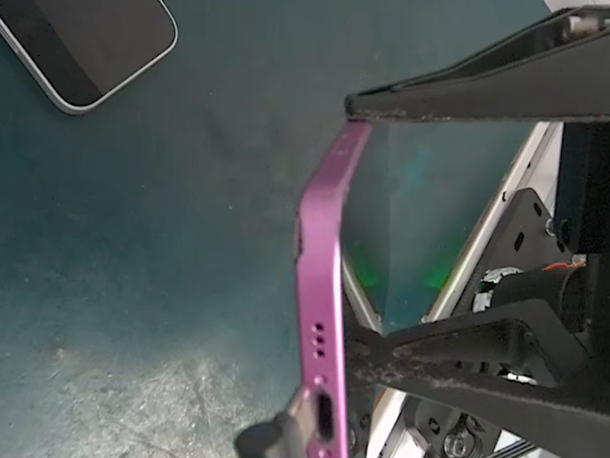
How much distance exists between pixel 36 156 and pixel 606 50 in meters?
0.21

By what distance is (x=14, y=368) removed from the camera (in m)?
0.23

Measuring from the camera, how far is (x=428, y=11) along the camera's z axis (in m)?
0.41

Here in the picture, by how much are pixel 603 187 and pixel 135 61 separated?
202mm

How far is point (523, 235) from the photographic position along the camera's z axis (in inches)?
16.84

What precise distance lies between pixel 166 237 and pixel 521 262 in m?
0.26

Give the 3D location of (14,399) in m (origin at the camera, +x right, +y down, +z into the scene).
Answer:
(-0.114, 0.063, 0.229)

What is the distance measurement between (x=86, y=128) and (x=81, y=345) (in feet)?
0.29

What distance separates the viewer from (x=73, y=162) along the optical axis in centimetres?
25.7

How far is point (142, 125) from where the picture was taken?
27.8cm

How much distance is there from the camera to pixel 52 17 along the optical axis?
25.6cm

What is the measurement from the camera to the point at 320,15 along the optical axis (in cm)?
35.6

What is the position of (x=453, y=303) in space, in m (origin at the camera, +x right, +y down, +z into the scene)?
(0.095, 0.045, 0.385)

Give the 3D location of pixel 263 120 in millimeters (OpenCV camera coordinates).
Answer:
(-23, -54, 319)

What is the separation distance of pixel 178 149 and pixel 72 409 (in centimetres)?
12.0

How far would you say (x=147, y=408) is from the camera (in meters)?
0.26

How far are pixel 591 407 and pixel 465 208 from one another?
24.2 centimetres

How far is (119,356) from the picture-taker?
0.839 ft
